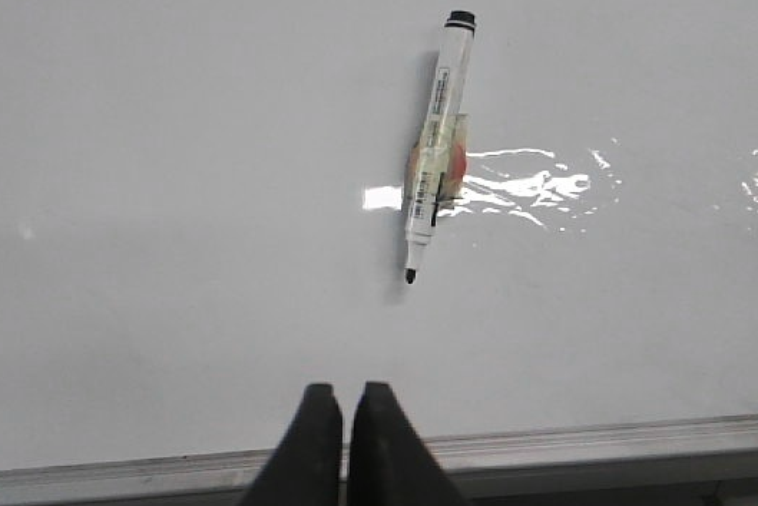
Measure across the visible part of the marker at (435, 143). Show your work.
True size ~ 13.1 cm
Opposite edges: (405, 271), (466, 12)
Size in the image = sqrt((466 - 405)**2 + (271 - 12)**2) = 266 px
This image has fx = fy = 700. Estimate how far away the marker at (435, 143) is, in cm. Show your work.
Depth = focal length * true size / size in the image = 700 * 13.1 / 266 = 34.5 cm
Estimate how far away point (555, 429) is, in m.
0.379
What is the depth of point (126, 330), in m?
0.367
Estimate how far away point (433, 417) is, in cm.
37.6
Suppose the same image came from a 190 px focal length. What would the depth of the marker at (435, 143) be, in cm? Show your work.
Depth = focal length * true size / size in the image = 190 * 13.1 / 266 = 9.4 cm
